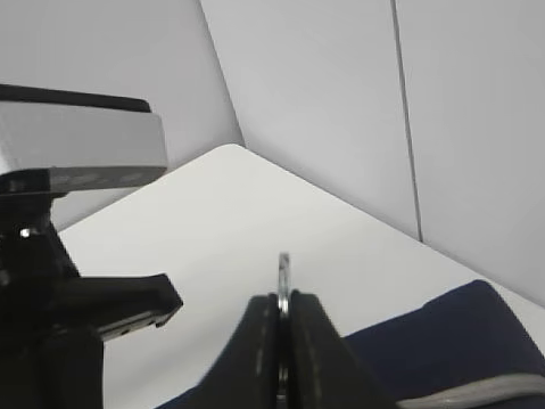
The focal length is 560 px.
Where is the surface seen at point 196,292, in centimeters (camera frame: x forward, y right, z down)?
(61.6, -8.4, 9.7)

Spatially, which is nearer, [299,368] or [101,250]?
[299,368]

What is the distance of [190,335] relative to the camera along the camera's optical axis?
22.11 inches

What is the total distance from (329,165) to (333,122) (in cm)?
7.5

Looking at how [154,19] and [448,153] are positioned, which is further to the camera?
[154,19]

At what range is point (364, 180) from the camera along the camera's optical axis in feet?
2.052

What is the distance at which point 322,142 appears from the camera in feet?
2.203

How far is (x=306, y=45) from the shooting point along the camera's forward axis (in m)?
0.598

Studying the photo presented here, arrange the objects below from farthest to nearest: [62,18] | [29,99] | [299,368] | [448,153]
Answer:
[62,18] → [448,153] → [29,99] → [299,368]

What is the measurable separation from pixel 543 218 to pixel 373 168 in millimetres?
204

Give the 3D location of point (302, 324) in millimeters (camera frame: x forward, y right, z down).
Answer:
(99, 5, 21)

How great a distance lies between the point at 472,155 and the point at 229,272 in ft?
0.977

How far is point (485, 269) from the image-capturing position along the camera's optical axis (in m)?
0.515

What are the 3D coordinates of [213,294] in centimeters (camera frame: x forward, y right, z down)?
(60.4, -6.4, 9.7)

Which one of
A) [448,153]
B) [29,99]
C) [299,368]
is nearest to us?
[299,368]

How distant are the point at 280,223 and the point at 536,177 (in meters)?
0.329

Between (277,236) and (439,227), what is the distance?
0.198m

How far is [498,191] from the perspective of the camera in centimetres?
45.3

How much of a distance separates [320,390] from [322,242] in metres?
0.550

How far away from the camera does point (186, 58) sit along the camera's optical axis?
0.816 m

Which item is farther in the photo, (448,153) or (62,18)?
(62,18)

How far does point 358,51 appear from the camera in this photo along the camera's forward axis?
20.61 inches

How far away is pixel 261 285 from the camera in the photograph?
595 mm
